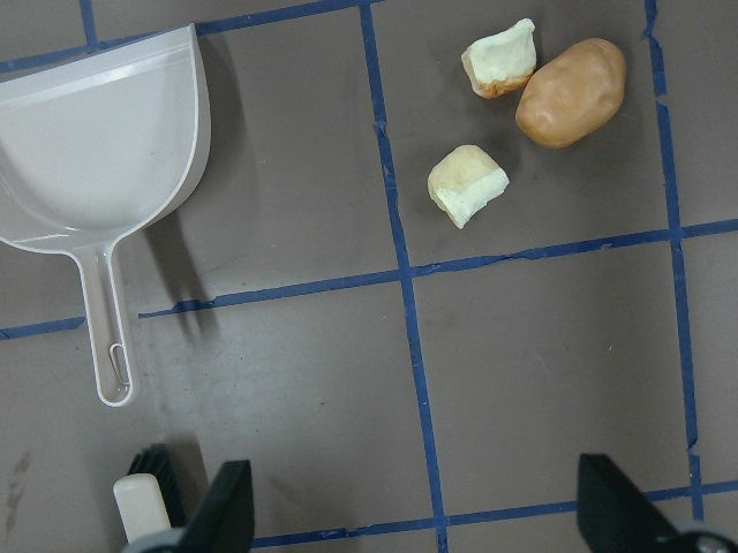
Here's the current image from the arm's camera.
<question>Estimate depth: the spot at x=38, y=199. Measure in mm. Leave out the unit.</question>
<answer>490</answer>
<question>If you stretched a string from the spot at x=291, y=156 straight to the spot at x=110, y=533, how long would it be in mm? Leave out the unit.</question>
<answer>408</answer>
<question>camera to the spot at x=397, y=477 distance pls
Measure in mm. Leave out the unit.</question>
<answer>503</answer>
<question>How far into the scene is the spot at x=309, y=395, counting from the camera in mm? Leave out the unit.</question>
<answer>499</answer>
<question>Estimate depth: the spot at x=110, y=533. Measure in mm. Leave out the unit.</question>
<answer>524</answer>
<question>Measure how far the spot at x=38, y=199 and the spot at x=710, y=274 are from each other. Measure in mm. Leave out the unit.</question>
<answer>607</answer>
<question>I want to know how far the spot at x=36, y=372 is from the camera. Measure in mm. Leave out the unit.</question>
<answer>510</answer>
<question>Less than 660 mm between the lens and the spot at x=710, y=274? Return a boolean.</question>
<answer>true</answer>
